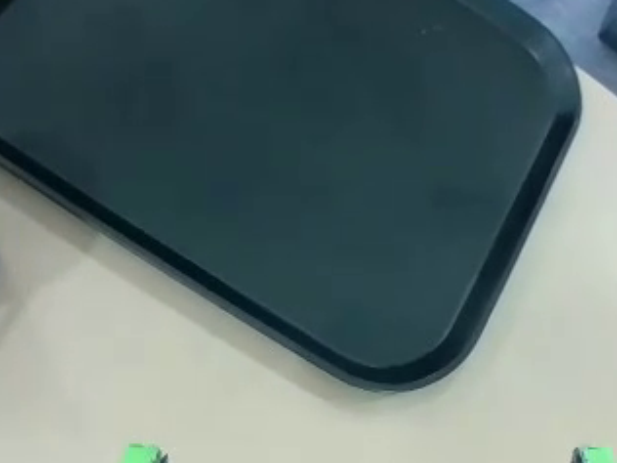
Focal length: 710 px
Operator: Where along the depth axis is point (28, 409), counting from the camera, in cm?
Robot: That's 34.0 centimeters.
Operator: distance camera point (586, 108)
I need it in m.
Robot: About 0.445 meters from the camera.
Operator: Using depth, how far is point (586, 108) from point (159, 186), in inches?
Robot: They're about 11.1 inches apart.
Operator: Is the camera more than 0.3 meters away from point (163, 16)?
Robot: yes
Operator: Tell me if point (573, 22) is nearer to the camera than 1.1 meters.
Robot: no
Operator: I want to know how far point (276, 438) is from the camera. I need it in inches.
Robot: It's about 14.2 inches away.
